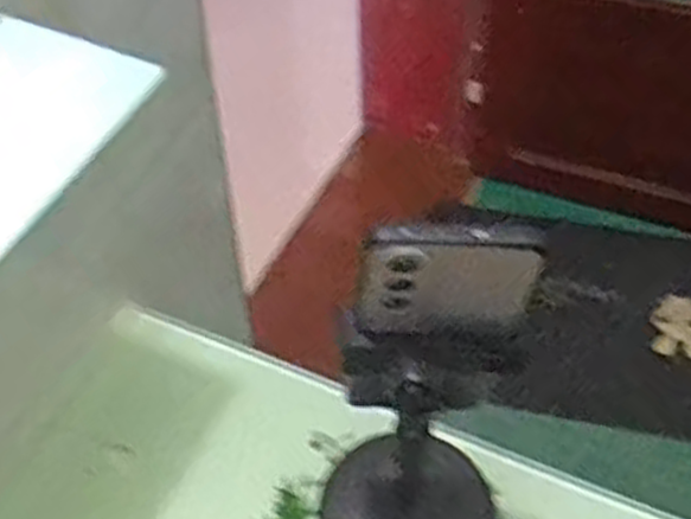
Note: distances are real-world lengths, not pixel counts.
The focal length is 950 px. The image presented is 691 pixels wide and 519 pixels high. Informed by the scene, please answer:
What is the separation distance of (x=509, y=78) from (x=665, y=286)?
0.473 metres

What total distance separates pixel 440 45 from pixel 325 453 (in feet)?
4.155

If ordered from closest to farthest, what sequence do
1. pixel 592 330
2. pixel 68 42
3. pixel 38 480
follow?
pixel 68 42
pixel 38 480
pixel 592 330

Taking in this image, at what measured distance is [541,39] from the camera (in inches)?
67.20

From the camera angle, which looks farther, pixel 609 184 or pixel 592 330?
pixel 609 184

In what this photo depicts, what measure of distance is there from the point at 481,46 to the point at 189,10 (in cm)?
114.5

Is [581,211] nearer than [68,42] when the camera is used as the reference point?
No

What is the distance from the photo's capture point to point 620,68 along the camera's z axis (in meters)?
1.684

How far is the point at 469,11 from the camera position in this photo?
66.71 inches

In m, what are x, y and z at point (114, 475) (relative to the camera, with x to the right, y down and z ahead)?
(-0.159, 0.149, 0.652)

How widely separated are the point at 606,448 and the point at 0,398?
1214 mm

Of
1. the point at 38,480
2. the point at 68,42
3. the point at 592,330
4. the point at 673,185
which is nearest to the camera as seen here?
the point at 68,42

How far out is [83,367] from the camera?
66.1 centimetres

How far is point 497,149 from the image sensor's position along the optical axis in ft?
6.300

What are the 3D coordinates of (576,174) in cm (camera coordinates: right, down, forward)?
(46.3, -17.0, 194.6)

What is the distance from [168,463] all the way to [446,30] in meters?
1.252

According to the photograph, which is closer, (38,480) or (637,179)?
(38,480)

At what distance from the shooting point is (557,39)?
1.684 m

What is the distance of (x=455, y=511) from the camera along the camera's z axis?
60.6 cm

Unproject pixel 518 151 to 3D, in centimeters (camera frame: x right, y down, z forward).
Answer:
(34.3, -21.5, 191.7)

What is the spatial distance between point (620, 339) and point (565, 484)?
114.0cm

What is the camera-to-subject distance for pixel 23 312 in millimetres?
641

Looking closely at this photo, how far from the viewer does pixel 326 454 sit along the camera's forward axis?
653 mm
